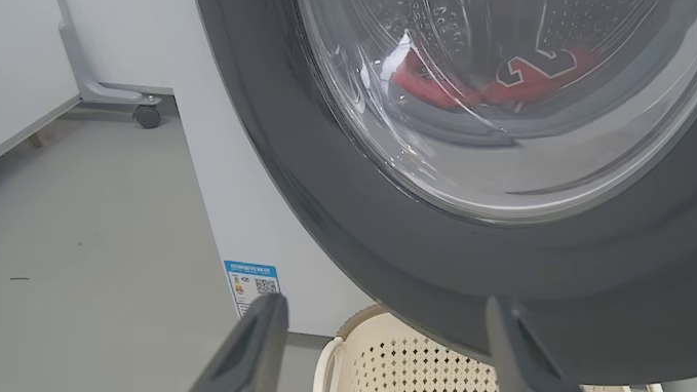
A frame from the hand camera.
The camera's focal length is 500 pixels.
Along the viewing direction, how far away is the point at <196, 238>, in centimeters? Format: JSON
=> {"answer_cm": 90.0}
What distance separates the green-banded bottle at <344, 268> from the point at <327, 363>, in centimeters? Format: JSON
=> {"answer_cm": null}
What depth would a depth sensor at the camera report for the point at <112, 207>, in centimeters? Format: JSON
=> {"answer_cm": 100.0}
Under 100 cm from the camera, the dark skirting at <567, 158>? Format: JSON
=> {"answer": null}
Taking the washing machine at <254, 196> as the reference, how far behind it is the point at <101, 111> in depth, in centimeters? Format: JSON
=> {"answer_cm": 82.6}
